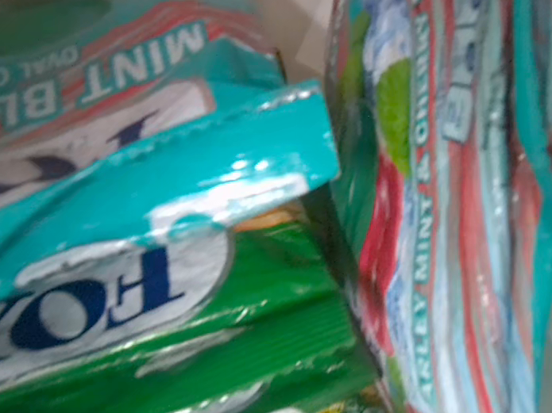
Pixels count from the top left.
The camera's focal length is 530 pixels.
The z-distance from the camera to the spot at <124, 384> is 13 cm.
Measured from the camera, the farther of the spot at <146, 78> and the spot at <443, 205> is the spot at <146, 78>.
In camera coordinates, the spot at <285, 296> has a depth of 12 cm.
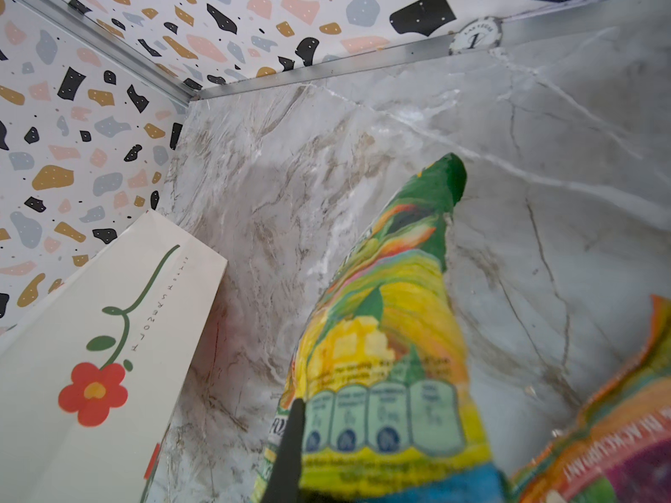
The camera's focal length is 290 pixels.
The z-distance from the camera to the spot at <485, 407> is 18 cm.
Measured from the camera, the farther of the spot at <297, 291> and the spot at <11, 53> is the spot at <11, 53>.
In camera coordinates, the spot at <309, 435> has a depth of 7 cm.
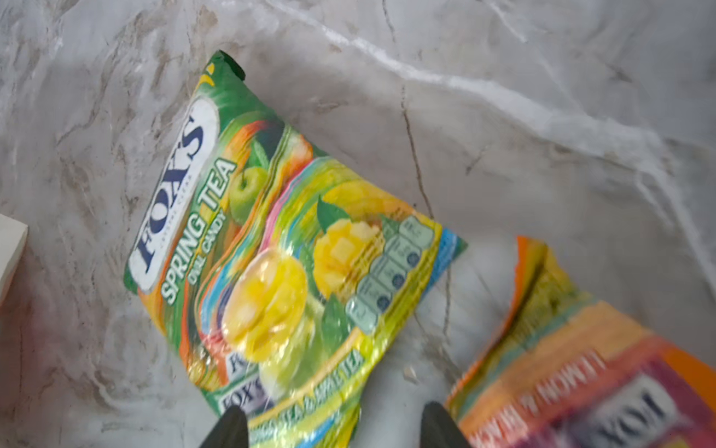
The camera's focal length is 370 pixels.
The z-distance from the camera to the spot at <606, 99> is 14 cm.
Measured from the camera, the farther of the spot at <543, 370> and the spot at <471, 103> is the spot at <471, 103>.
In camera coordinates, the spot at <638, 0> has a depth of 13 cm.
